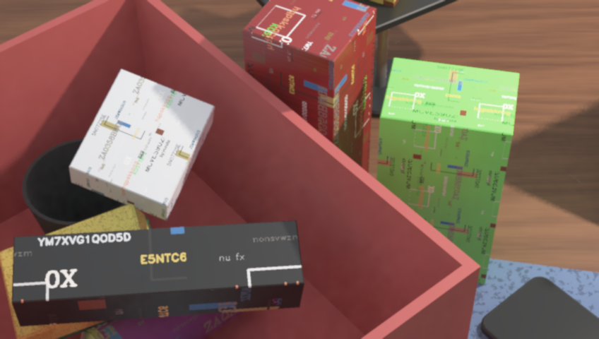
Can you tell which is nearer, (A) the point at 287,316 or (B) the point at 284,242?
(B) the point at 284,242

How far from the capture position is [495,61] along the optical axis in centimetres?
103.7

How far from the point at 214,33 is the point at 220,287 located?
17.13 inches

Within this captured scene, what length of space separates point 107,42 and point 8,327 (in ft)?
0.783

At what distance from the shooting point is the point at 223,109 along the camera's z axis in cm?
82.1

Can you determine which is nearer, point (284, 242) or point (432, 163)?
point (284, 242)

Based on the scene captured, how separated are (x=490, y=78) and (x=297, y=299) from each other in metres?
0.212

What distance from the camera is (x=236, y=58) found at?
3.434ft

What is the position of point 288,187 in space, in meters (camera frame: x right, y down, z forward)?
(-0.008, 0.013, 0.796)

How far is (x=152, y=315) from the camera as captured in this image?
720 millimetres

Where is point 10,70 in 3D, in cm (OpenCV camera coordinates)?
(-22.1, -7.6, 81.1)

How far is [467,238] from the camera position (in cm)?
81.5

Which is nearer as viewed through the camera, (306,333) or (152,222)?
(306,333)

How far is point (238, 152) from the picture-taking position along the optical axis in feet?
2.748

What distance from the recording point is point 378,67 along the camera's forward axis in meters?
0.985

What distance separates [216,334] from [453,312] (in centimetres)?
22.6

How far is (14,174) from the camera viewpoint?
87.7 cm
